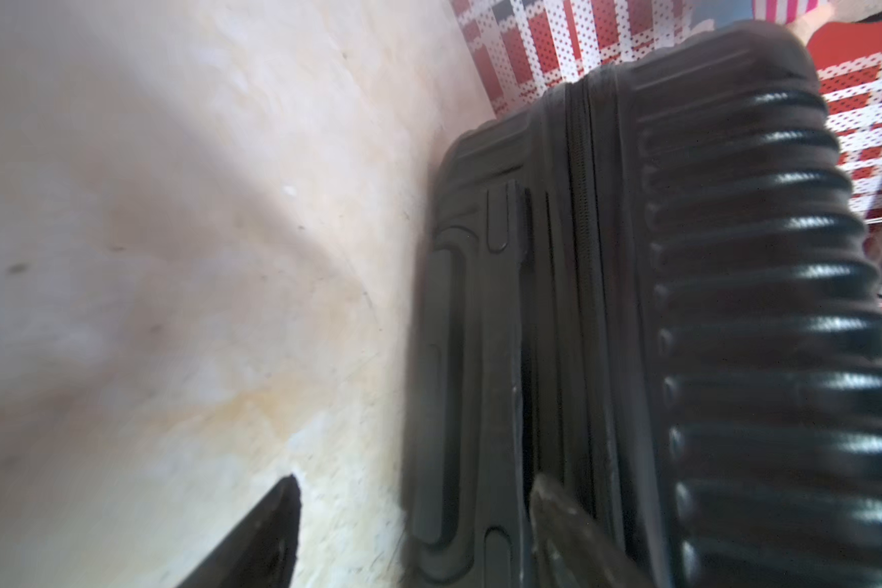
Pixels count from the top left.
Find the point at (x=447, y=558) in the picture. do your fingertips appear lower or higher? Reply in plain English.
The fingertips are higher in the picture.
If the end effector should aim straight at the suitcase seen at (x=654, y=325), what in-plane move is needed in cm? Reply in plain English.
Move 10.8 cm to the right and 0.9 cm up.
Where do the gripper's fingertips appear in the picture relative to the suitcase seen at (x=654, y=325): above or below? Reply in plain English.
In the picture, the gripper's fingertips are below the suitcase seen at (x=654, y=325).
